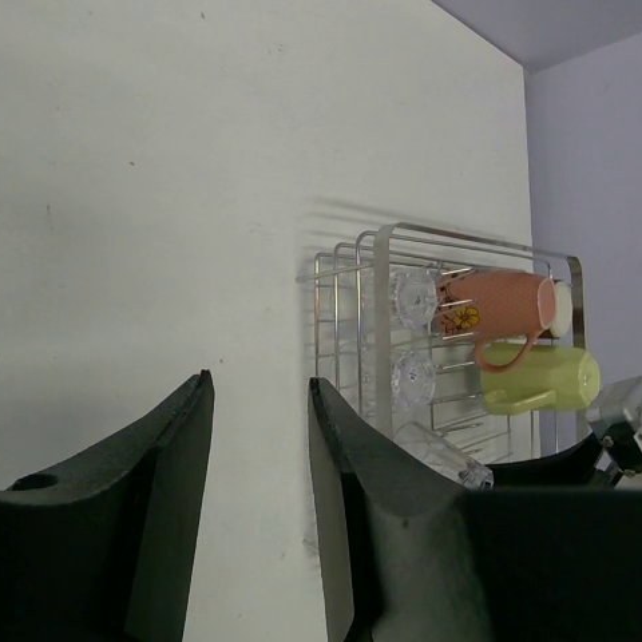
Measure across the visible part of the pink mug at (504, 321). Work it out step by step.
Real size ≈ 11.0 cm
Endpoints: (438, 321), (553, 321)
Apparent size = 553 - 438 = 115 px
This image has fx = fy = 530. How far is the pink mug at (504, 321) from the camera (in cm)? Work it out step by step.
Distance = focal length · real size / apparent size = 530 · 11.0 / 115 = 50.7 cm
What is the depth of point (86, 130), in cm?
34.2
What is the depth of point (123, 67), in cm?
36.0
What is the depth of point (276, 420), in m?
0.45
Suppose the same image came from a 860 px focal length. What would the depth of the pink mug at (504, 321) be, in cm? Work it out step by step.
Distance = focal length · real size / apparent size = 860 · 11.0 / 115 = 82.3 cm
